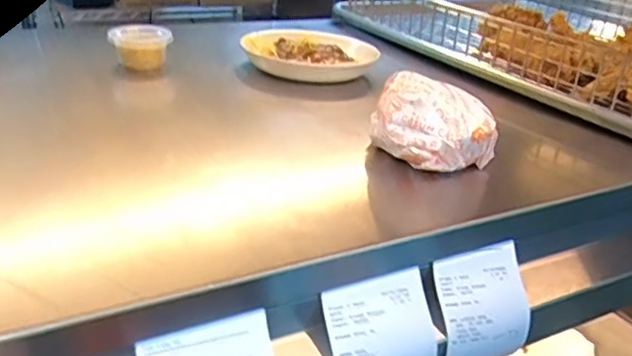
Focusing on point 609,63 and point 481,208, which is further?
point 609,63

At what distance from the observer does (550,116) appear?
687mm

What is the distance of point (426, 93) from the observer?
0.482 m

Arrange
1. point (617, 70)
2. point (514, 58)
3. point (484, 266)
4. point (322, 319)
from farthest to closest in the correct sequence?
point (514, 58), point (617, 70), point (484, 266), point (322, 319)

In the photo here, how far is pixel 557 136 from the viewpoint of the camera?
2.167 feet

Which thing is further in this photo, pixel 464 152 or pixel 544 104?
pixel 544 104

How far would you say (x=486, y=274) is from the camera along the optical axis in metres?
0.446

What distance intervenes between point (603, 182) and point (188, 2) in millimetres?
1711

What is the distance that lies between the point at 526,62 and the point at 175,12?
5.202 ft

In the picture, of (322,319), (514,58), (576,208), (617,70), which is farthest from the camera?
(514,58)

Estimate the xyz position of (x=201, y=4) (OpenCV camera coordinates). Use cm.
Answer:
(-40.2, -61.1, 208.5)

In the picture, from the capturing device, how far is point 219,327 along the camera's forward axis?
0.350m

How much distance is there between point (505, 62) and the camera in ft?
2.480

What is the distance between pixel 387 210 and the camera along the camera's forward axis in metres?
0.522

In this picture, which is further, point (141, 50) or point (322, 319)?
point (141, 50)

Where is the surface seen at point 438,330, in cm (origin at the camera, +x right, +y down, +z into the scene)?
(8.5, 10.6, 41.6)

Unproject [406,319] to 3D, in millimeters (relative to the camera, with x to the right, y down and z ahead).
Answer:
(62, 97, 407)

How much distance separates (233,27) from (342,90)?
32.3 cm

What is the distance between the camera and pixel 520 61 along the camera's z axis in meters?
0.735

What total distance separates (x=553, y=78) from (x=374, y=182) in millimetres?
316

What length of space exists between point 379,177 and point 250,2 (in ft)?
5.687

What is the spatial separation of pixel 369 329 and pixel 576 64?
0.467m

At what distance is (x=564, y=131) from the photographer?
2.154 ft
